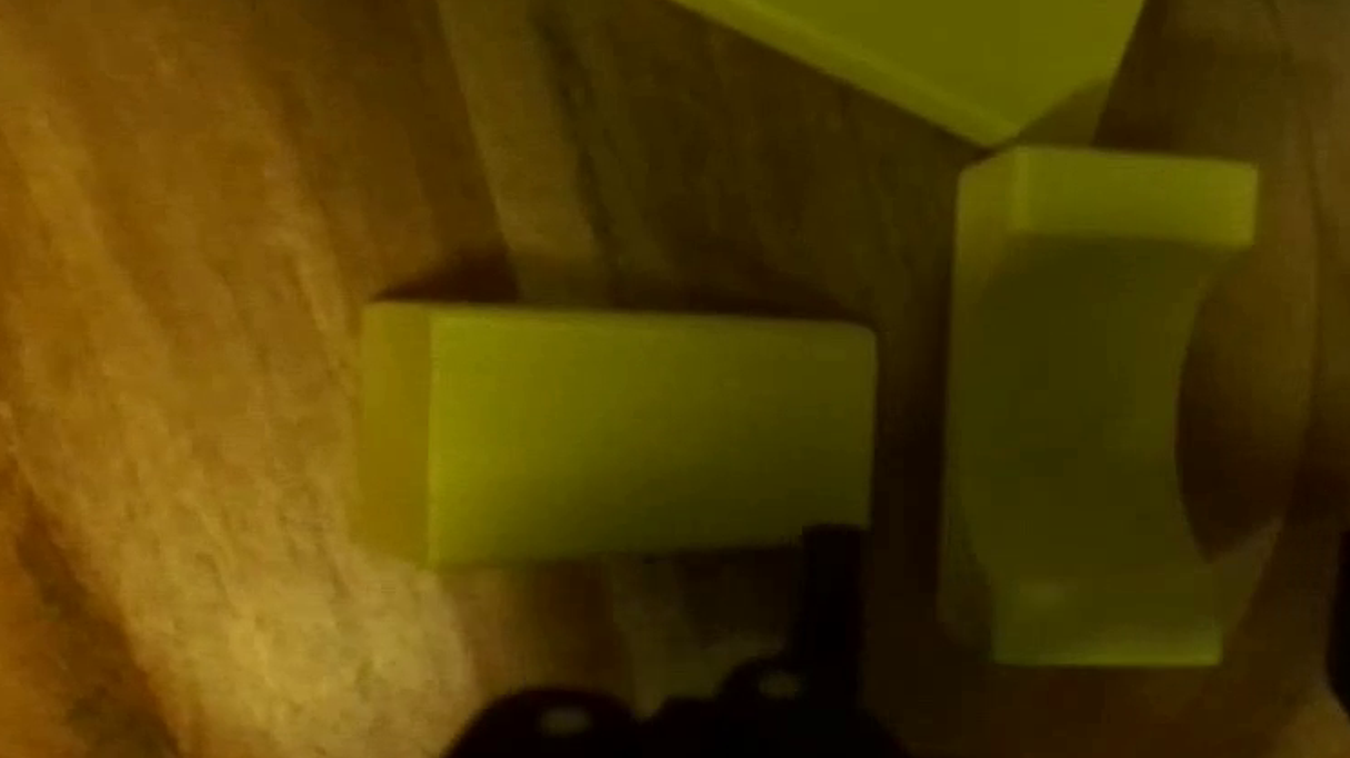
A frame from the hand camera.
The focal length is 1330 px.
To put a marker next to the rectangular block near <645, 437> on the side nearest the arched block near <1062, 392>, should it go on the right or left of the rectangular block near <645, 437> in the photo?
Right.
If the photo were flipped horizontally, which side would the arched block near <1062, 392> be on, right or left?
Left.
